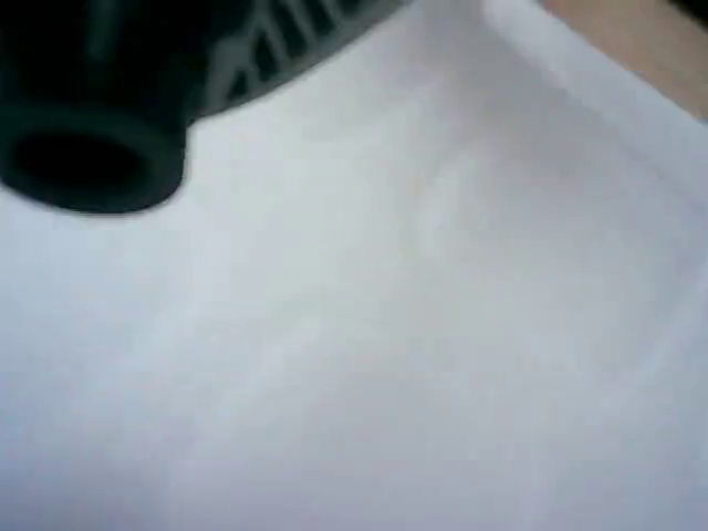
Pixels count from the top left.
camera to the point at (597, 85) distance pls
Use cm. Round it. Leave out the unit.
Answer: 19
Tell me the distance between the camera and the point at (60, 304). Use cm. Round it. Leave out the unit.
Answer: 22
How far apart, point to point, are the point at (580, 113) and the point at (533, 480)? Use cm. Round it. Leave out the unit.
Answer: 18
